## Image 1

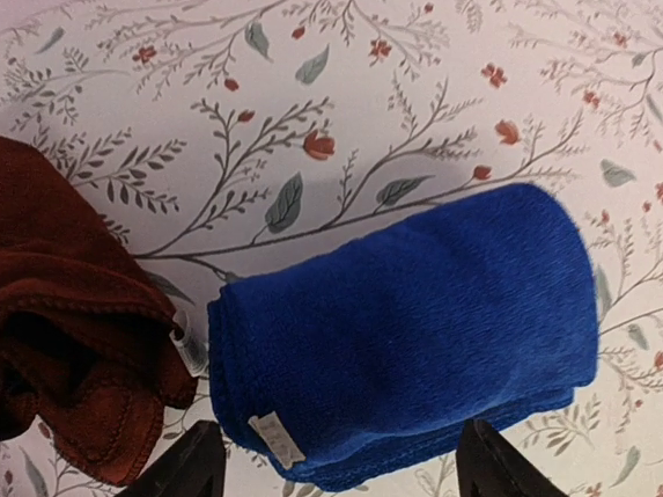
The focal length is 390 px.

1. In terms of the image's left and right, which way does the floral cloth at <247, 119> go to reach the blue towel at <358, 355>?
right
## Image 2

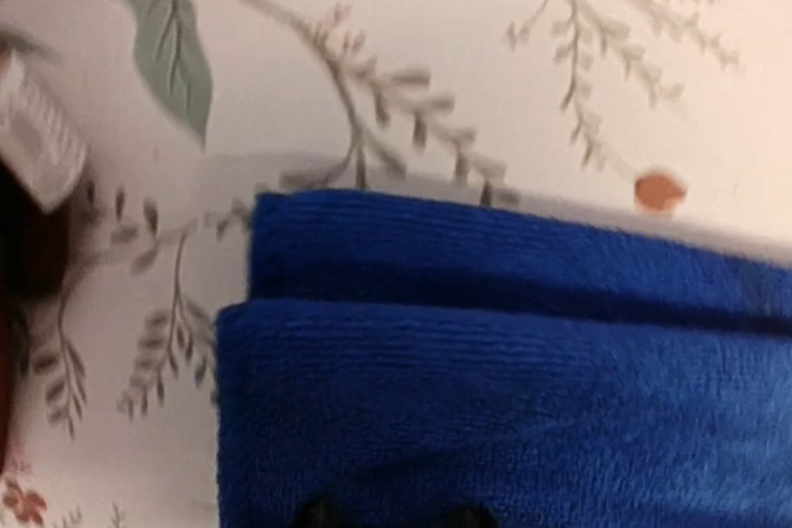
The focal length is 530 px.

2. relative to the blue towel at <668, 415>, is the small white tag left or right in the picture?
left
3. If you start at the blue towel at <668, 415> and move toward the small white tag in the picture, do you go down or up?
up
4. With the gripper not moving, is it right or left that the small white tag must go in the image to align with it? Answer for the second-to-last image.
right
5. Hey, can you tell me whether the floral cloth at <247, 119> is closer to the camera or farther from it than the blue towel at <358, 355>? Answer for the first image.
farther
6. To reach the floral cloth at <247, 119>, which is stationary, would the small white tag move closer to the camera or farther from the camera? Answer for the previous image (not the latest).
farther
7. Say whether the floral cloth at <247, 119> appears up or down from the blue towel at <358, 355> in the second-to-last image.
up
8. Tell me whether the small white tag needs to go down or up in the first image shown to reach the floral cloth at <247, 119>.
up
